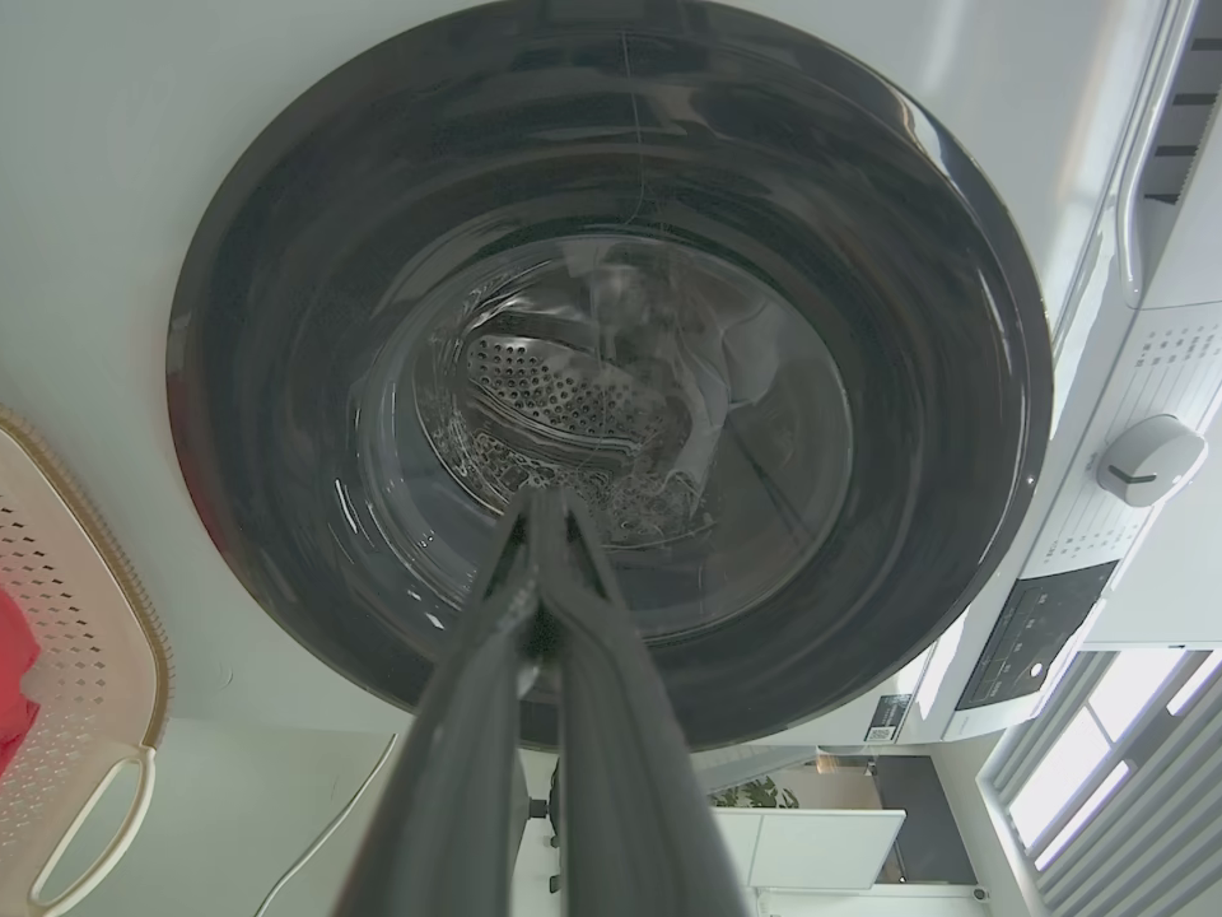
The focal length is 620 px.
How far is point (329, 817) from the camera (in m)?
1.039
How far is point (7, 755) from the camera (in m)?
0.410
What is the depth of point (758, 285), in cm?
30.5
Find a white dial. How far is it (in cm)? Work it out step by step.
Location: (1150, 460)
Endpoints: (1124, 430), (1174, 488)
Apparent size = √((1174 - 1124)² + (488 - 430)²) = 77 px
Actual size ≈ 4.6 cm
Distance from the camera = focal length × actual size / apparent size = 620 × 4.6 / 77 = 37.0 cm
